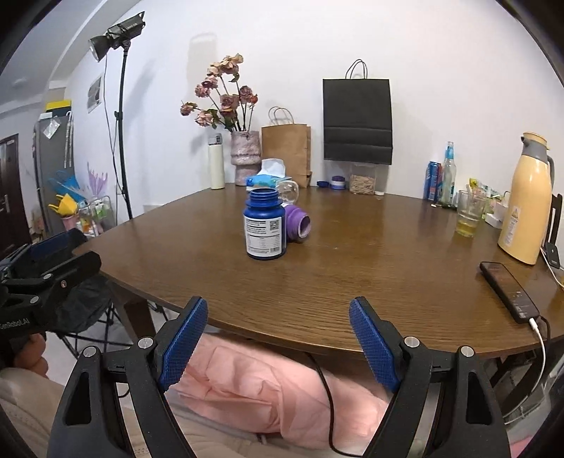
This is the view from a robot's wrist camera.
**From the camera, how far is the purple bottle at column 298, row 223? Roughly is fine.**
Roughly 35 cm.

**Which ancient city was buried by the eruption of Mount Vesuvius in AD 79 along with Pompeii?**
Herculaneum

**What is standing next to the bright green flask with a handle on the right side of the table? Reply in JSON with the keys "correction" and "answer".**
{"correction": "The flask with a handle is pale yellow, not green.", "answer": "A drinking glass stands to its left."}

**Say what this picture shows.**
A wide-angle view from between two gripper fingers shows a wooden table with bottles, paper bags, a phone and a vase of flowers on it, in a white-walled room.

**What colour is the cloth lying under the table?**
Pink

